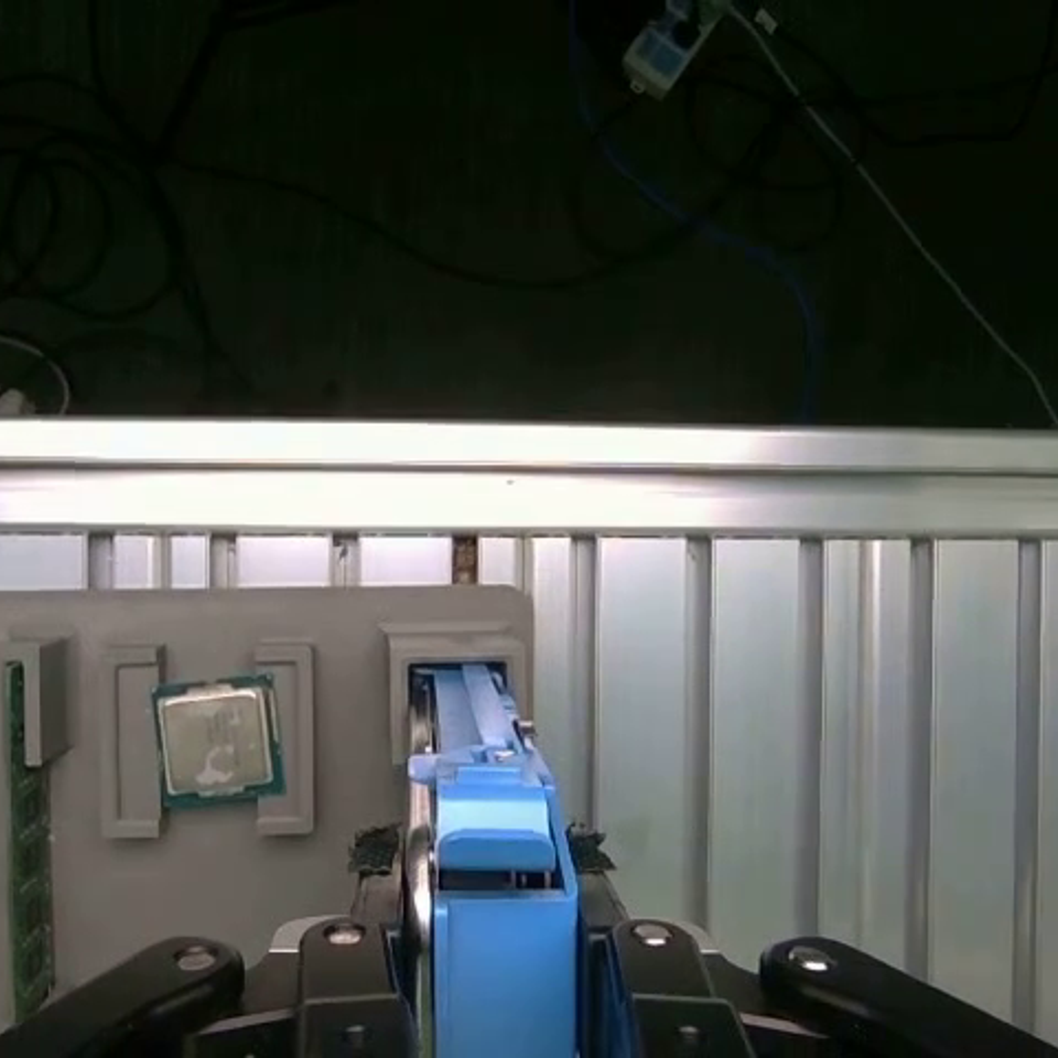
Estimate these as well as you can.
With the origin at the disk and x increasing to the left in the image, is the processor chip near (219, 739)'s x coordinate negative or positive? -> Positive
Facing the lens head-on, would the grey holder tray near (364, 629) be off to your left or right? -> Right
If the disk and the processor chip near (219, 739) swapped places, would the disk end up farther from the camera than it is now? -> Yes
Which is nearer the right edge of the frame, the disk or the processor chip near (219, 739)? -> The disk
After a vertical flip (top swapped with bottom), which half of the image would the part of the grey holder tray near (364, 629) be in, left or right? -> Left
